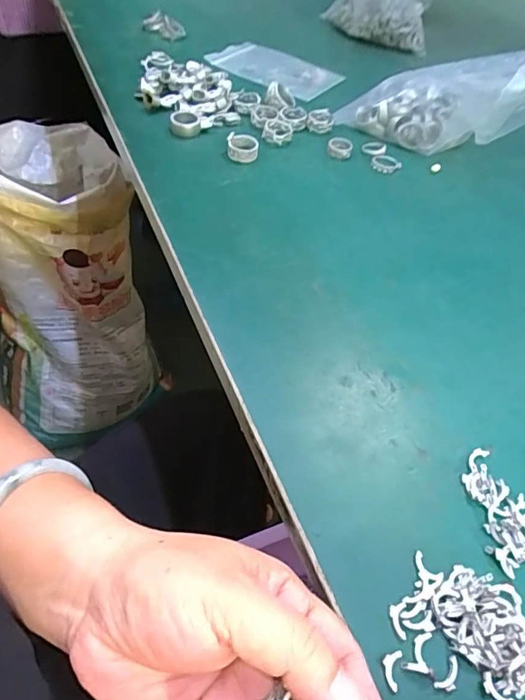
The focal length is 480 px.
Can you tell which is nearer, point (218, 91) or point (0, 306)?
point (218, 91)

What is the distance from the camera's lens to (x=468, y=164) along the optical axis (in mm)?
431

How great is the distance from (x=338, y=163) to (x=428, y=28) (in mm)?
384

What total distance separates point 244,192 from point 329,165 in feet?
0.277

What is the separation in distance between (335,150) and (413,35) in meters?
0.276

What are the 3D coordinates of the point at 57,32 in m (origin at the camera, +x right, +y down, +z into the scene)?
(-0.289, -0.446, 0.688)

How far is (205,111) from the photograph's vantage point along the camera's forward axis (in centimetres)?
43.0

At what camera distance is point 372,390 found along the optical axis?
271 mm

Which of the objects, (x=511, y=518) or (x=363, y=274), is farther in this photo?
(x=363, y=274)

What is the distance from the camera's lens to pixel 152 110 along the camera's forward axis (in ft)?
1.406

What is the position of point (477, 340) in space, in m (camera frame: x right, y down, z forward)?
(0.131, -0.006, 0.300)

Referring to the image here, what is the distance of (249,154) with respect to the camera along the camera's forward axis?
39.5 cm

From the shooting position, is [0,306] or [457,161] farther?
[0,306]

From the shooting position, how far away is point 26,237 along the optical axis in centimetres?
68.8

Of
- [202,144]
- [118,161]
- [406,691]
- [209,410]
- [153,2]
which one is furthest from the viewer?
[118,161]

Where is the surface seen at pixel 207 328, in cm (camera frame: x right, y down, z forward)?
(-3.3, -1.3, 28.5)

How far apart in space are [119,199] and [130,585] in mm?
634

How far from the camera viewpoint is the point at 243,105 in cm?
44.4

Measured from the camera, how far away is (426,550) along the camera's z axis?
213 millimetres

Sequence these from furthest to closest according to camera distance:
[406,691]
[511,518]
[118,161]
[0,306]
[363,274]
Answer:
[0,306] > [118,161] > [363,274] > [511,518] > [406,691]

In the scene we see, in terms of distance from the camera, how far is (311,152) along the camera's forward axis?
416 millimetres

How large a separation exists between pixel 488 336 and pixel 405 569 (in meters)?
0.161

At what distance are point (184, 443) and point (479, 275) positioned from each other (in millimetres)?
347
